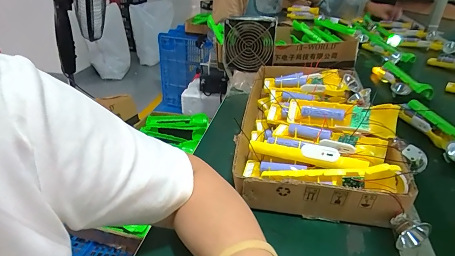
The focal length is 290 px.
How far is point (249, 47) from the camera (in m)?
0.696
